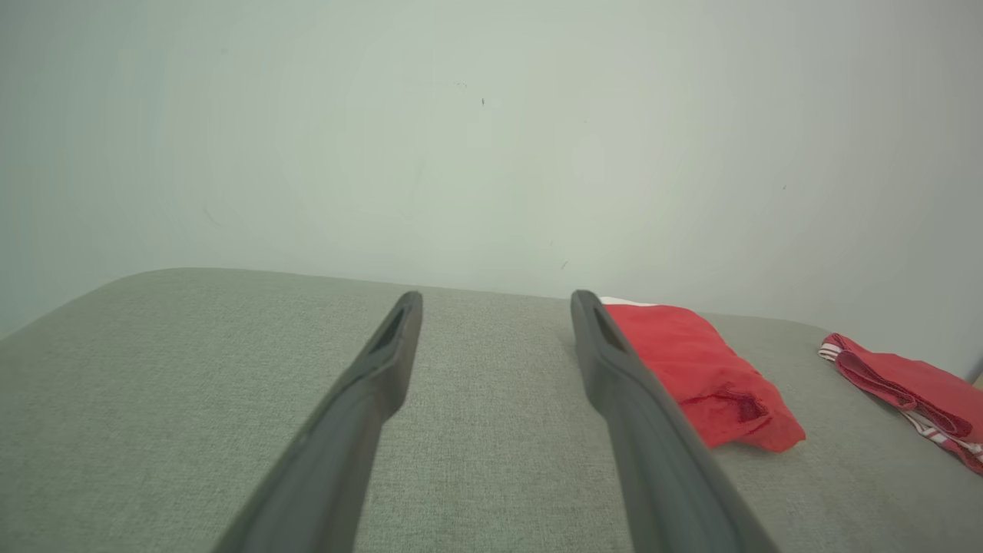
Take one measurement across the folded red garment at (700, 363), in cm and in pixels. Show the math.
True span ≈ 15.8 cm
Edge pixels: (656, 305), (767, 450)
Apparent span = √((767 − 656)² + (450 − 305)²) = 183 px
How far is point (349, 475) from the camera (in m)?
0.062
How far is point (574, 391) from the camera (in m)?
0.329
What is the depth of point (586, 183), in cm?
62.2
